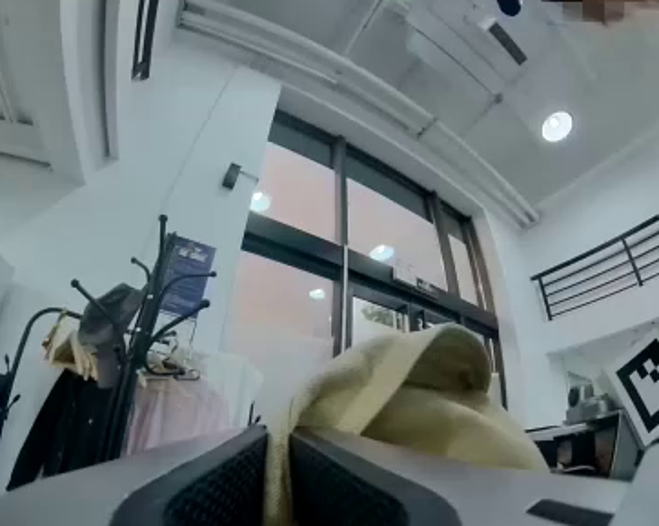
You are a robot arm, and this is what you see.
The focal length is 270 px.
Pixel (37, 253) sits 3.0 ft from the camera.
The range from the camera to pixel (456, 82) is 10.8 ft.
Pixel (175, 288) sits 4.2 ft from the camera.
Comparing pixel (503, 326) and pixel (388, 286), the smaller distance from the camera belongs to pixel (388, 286).
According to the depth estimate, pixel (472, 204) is 14.4 ft from the camera.
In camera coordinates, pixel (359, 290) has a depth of 7.9 ft.
